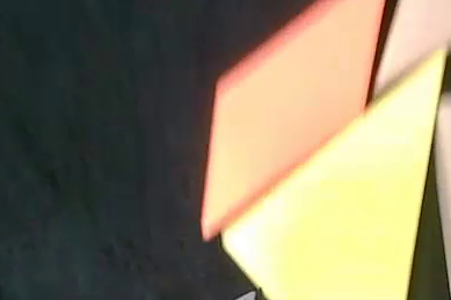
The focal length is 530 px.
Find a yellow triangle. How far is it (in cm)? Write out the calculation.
Position in the image: (326, 244)
Edges: (241, 216), (414, 243)
Apparent size = √((414 - 241)² + (243 - 216)²) = 175 px
Real size ≈ 4.4 cm
Depth = focal length × real size / apparent size = 530 × 4.4 / 175 = 13.3 cm
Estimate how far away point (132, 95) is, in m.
0.129
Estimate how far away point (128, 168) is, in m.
0.133
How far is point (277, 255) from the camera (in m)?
0.134
